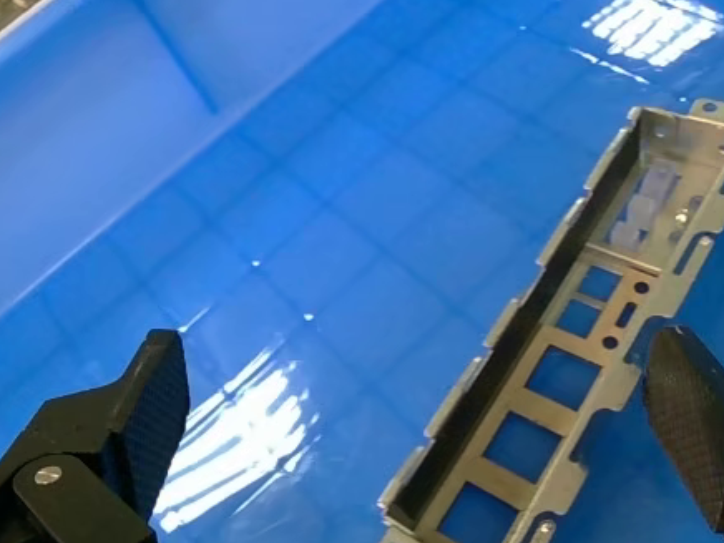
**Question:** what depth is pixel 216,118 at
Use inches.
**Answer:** ~16.3 in

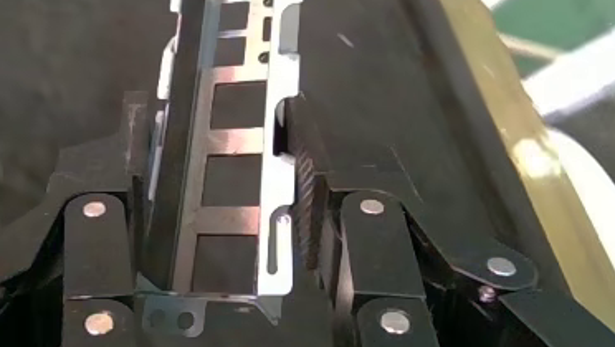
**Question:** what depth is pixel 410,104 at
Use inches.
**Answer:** ~13.4 in

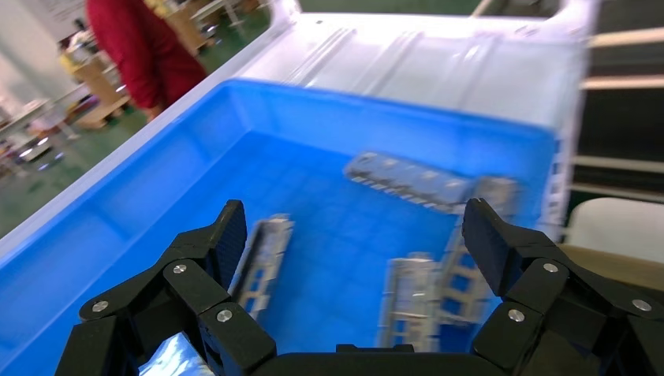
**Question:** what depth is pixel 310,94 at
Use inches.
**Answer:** ~14.1 in

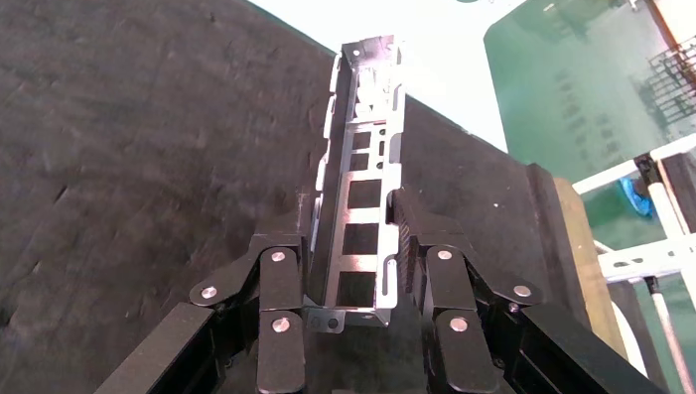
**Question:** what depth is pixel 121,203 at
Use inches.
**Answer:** ~5.9 in

